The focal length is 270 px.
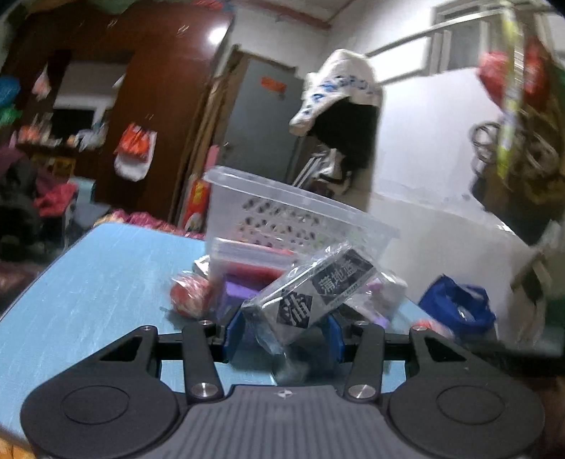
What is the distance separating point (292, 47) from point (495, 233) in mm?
3017

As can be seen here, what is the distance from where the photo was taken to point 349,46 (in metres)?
1.987

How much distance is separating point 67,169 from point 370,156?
2568 mm

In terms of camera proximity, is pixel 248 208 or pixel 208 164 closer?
pixel 248 208

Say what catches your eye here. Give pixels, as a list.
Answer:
- black-and-silver wrapped box (311, 290)

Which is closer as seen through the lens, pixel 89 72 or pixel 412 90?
pixel 412 90

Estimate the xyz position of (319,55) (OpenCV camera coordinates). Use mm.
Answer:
(451, -2157, 2741)

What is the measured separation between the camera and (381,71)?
4.708 ft

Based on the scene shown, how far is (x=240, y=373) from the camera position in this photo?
0.178 meters

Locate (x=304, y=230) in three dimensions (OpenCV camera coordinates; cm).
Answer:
(2.7, 0.1, 32.7)

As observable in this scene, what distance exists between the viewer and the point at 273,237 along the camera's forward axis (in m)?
0.323

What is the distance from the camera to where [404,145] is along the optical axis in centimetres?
116.2

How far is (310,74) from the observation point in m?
1.736

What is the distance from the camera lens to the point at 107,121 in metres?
2.126

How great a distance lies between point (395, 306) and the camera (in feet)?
1.029

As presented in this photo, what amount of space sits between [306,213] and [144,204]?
7.549ft

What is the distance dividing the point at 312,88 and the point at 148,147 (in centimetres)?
153.0

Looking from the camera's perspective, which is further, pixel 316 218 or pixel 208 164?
pixel 208 164
